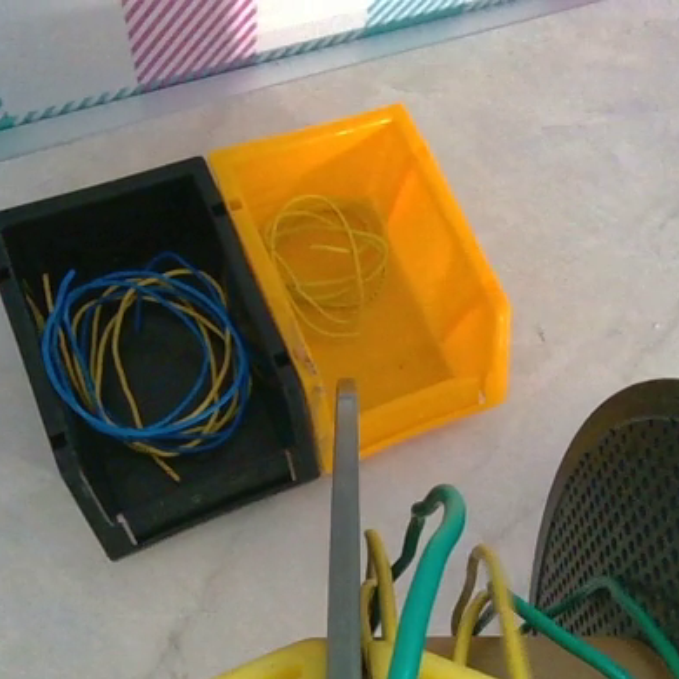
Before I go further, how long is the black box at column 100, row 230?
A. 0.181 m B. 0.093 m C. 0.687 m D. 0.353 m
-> A. 0.181 m
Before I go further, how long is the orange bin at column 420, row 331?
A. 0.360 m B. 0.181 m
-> B. 0.181 m
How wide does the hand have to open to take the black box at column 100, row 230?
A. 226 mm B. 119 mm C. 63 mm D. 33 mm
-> B. 119 mm
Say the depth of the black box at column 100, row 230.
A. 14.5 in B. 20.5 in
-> A. 14.5 in
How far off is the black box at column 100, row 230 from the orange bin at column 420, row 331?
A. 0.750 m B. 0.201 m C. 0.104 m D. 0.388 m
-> B. 0.201 m
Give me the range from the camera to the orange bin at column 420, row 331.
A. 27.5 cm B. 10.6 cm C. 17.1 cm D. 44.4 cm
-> D. 44.4 cm
